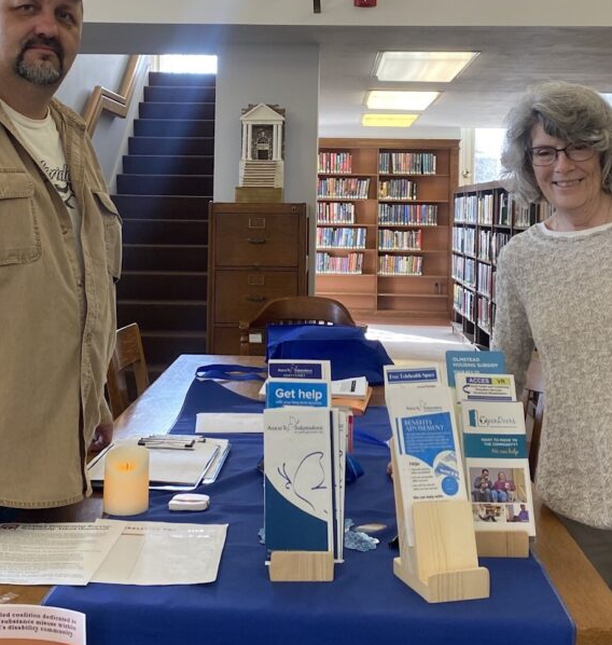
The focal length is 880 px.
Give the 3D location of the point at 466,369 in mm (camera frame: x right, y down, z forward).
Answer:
(239, 71, 1329)

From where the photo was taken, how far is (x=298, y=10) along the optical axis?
4582mm

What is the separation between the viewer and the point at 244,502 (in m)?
1.49

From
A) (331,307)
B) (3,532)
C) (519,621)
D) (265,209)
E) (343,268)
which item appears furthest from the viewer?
(343,268)

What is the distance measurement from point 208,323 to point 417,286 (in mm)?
6718

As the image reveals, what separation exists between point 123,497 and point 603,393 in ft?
2.63

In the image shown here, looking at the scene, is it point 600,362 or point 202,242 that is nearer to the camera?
point 600,362

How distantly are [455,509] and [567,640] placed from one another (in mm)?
200

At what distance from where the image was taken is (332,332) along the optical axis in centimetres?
263

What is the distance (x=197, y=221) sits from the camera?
6706mm

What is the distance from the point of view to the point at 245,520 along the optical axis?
55.0 inches

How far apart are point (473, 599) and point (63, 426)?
26.6 inches

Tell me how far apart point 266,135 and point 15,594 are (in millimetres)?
4252

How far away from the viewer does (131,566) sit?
1179 mm

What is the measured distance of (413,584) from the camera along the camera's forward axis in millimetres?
1138

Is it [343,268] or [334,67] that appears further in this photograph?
[343,268]

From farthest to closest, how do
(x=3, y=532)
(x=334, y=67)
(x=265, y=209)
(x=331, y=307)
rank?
1. (x=334, y=67)
2. (x=265, y=209)
3. (x=331, y=307)
4. (x=3, y=532)

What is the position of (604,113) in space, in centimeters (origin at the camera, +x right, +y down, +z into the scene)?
(51, -36, 153)

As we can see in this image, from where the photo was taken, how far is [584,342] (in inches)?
58.4

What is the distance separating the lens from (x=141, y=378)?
10.1 feet

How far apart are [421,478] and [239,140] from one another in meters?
4.35

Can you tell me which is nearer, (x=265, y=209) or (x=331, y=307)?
(x=331, y=307)

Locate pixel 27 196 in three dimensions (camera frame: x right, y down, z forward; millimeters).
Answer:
(-435, -196, 1368)
